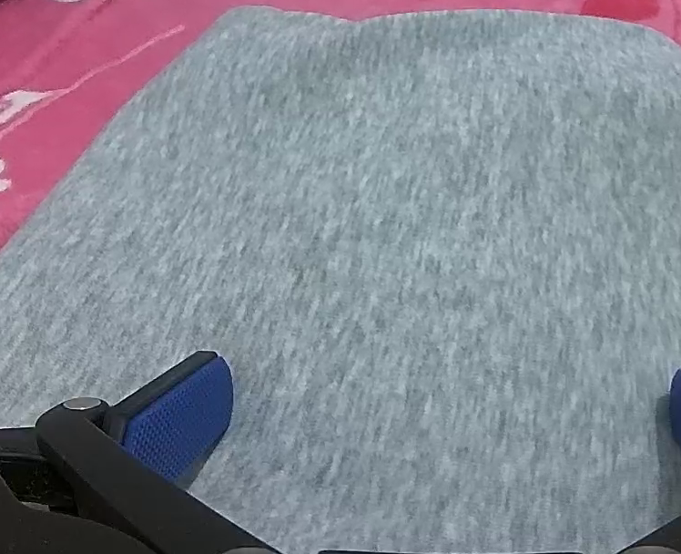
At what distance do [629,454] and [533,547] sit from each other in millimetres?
31

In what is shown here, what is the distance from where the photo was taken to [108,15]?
33.1 cm

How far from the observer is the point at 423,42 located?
0.21m

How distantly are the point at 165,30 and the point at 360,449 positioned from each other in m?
0.25

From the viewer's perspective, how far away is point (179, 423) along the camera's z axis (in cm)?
12.1

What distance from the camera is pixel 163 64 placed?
29.0cm

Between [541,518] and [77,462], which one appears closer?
[77,462]

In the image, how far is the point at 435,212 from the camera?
0.18 metres

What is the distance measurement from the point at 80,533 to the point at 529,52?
19.6 cm

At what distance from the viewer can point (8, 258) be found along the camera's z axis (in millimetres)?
167

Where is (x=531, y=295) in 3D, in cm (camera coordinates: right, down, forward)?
(4.7, 0.5, 16.4)

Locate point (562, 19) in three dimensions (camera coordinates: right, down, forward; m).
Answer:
(0.077, -0.090, 0.219)

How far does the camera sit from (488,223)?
17.8cm

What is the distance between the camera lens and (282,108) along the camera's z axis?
20.7 centimetres

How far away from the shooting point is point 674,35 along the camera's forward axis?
306mm

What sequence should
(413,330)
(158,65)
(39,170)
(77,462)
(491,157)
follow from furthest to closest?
(158,65), (39,170), (491,157), (413,330), (77,462)

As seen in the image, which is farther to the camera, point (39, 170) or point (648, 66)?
point (39, 170)

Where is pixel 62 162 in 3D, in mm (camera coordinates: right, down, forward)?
(-106, -40, 239)

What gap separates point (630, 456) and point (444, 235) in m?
0.07

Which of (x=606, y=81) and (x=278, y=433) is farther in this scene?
(x=606, y=81)

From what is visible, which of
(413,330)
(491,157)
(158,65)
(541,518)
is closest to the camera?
(541,518)

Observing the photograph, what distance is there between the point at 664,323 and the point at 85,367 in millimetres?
140
